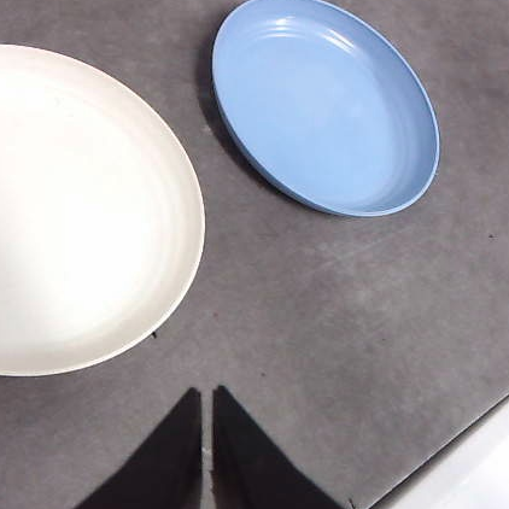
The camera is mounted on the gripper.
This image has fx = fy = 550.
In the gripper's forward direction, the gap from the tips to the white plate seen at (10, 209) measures 0.206 meters.
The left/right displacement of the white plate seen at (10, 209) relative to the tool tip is 0.116 meters left.
